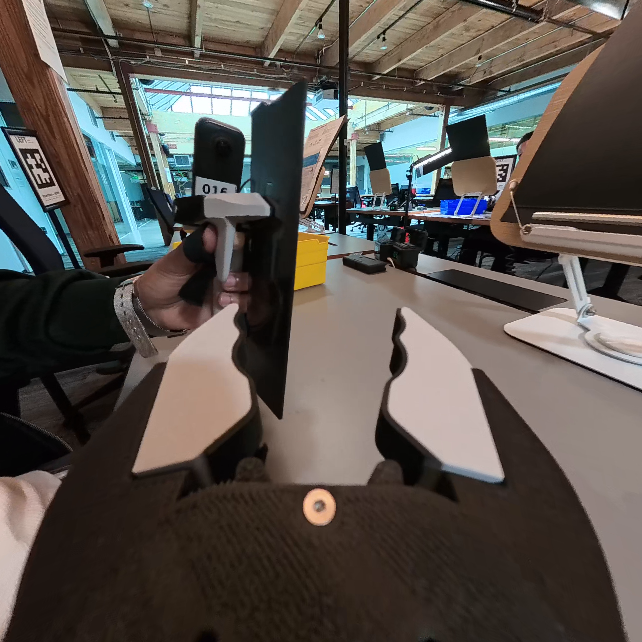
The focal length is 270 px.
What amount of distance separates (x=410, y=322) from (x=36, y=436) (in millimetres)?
451

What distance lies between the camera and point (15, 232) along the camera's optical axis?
2.602 feet

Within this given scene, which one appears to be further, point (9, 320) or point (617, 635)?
point (9, 320)

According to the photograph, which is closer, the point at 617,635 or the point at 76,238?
the point at 617,635

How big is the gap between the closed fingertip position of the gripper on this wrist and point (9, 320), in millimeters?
325

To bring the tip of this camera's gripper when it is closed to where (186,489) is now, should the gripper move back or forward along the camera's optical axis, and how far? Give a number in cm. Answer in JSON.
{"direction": "back", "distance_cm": 8.8}

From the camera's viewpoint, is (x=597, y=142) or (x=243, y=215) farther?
(x=597, y=142)

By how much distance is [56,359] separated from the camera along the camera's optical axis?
29.0 centimetres

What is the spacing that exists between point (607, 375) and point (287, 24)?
18.852ft

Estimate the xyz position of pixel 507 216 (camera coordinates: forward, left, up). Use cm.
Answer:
(34.5, -23.8, 13.4)

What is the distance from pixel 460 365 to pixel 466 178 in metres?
2.234

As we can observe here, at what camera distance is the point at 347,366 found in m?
0.325

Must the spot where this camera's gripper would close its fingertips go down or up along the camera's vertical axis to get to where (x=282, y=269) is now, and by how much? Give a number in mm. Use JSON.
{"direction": "up", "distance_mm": 24}

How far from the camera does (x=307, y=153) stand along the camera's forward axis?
51.93 inches

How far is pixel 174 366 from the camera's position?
0.087 m

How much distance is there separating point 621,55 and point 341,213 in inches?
59.17

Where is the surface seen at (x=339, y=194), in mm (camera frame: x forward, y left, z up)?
(1672, -117, 786)

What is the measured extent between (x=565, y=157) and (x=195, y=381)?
432 mm

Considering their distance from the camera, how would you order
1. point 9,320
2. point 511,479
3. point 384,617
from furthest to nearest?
point 9,320 > point 511,479 > point 384,617

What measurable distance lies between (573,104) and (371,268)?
41.4 centimetres

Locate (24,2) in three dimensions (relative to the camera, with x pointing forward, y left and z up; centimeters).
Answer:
(111.5, 122.8, 131.9)

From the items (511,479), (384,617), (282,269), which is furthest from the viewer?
(282,269)

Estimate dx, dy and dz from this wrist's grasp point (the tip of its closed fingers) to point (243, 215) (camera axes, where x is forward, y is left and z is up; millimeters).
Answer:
(19, 47, 57)

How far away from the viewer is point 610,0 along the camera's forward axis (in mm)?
2632

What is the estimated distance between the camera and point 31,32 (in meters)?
1.146

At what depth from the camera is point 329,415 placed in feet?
0.833

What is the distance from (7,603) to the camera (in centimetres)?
16.3
